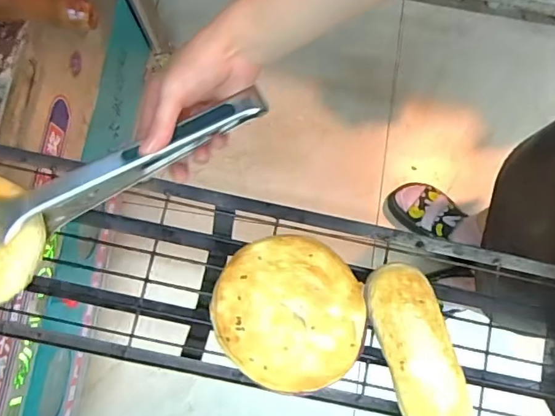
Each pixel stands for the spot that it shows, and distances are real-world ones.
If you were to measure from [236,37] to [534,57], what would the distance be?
1065 mm

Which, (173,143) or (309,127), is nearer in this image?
(173,143)

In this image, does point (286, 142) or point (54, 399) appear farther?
point (286, 142)

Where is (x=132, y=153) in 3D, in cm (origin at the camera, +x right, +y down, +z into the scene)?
(-11.7, -4.4, 39.6)

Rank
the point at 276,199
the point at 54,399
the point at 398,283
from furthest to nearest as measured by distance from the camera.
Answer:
the point at 276,199, the point at 54,399, the point at 398,283

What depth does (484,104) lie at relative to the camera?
3.803 ft

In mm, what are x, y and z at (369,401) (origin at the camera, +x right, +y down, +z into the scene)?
(82, 172, 433)

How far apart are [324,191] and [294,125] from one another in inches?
6.88

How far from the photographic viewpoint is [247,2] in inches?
14.29

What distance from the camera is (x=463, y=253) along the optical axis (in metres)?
0.458

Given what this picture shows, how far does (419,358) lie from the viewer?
0.401m

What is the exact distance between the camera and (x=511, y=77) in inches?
45.98

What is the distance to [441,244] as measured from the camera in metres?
0.460

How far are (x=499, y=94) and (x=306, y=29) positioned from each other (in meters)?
0.944

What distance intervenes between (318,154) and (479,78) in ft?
1.410

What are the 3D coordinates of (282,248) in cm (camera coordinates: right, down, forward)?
(0.4, 3.2, 38.0)

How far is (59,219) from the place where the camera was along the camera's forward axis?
435 mm

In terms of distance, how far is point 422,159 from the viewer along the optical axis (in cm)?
114.7

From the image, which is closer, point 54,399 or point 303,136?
point 54,399

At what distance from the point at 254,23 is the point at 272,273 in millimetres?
190

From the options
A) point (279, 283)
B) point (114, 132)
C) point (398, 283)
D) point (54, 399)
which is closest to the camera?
point (279, 283)

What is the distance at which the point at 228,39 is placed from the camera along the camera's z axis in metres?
0.372

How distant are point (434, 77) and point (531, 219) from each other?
610 millimetres
